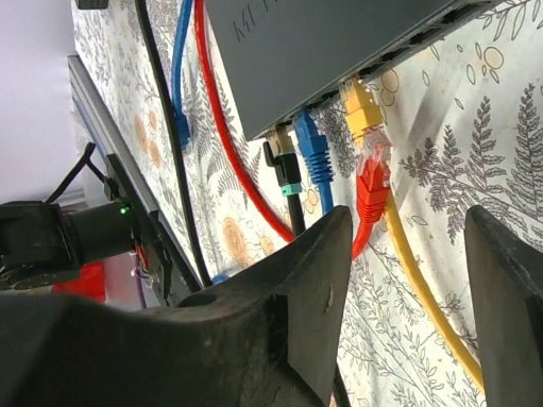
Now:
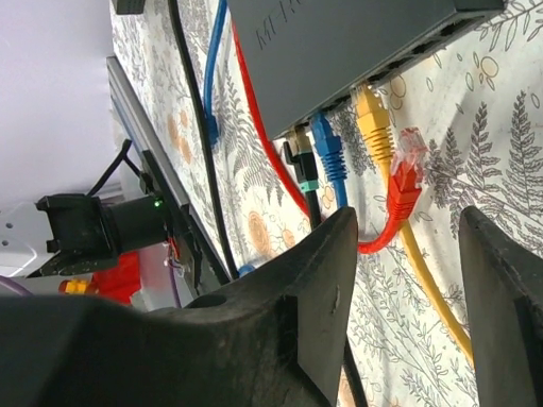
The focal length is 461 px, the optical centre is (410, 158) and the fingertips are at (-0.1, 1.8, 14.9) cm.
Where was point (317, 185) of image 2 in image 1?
[300, 189]
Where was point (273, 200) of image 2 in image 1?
[251, 205]
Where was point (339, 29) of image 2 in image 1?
[328, 17]
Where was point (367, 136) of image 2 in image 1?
[356, 135]
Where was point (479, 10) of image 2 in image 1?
out of view
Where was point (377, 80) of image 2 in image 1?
[368, 73]
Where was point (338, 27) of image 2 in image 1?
[326, 15]
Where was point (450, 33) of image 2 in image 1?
[451, 21]
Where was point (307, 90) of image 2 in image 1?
[291, 85]
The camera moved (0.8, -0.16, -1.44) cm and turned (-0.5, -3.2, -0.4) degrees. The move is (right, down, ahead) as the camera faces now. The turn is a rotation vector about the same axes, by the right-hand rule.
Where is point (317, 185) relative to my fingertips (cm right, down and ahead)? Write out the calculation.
Match in image 1: (300, 189)
Lens distortion: small
Without the rotation = (300, 189) rotated by (0.5, 3.2, 0.4) degrees = (327, 184)
Shift in x = 327 - 317 = 10 px
Pixels from centre = 327 - 410 = -83 px
Depth = (focal length × move right - pixels from centre × move ahead) / shift = (461 × 0.8 - (-83) × (-1.44)) / 10 = (368.8 - 119.52) / 10 = 249.28 / 10 = 24.9 cm
Right of the camera = (x - centre x) × depth / focal length = (317 - 410) × 24.9 / 461 = -5.0 cm
Down from the camera = (y - centre y) × depth / focal length = (185 - 158) × 24.9 / 461 = 1.5 cm
Offset = (right, down, depth) - fingertips = (-5.0, 1.5, 24.9) - (-0.1, 1.8, 14.9) = (-4.9, -0.3, 10.0) cm
Is that point where the fingertips would close? no
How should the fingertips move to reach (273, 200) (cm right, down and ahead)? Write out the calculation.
Match in image 1: (251, 205)
Lens distortion: small
Without the rotation = (251, 205) rotated by (0.5, 3.2, 0.4) degrees = (279, 199)
Shift in x = 279 - 273 = 6 px, too small to triangulate
Depth ≈ 33.9 cm
Right of the camera = (x - centre x) × depth / focal length = (273 - 410) × 33.9 / 461 = -10.1 cm
Down from the camera = (y - centre y) × depth / focal length = (200 - 158) × 33.9 / 461 = 3.1 cm
Offset = (right, down, depth) - fingertips = (-10.1, 3.1, 33.9) - (-0.1, 1.8, 14.9) = (-10.0, 1.3, 19.0) cm
Is that point where the fingertips would close? no
